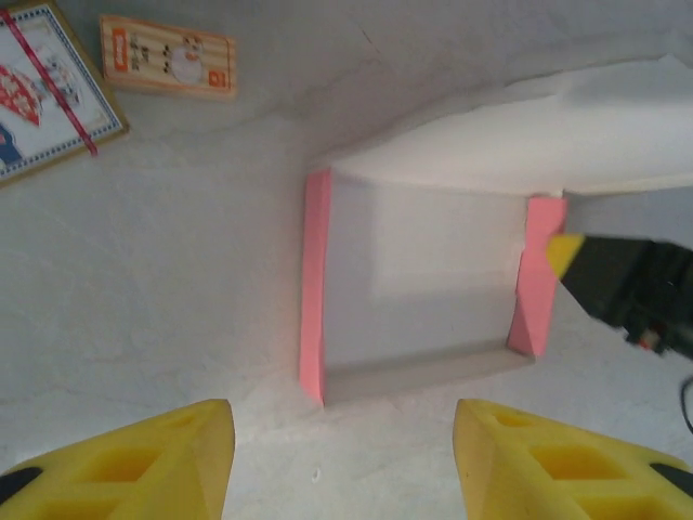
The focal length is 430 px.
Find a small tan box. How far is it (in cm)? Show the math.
Pixel: (155, 59)
Edges: (161, 93), (173, 27)
Size in pixels = √((173 - 161)² + (93 - 27)²) = 67 px
Actual size ≈ 3.0 cm
Distance from the camera = focal length × actual size / size in pixels = 430 × 3.0 / 67 = 19.3 cm
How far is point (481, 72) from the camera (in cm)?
31.2
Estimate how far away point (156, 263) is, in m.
0.218
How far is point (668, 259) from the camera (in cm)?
25.3
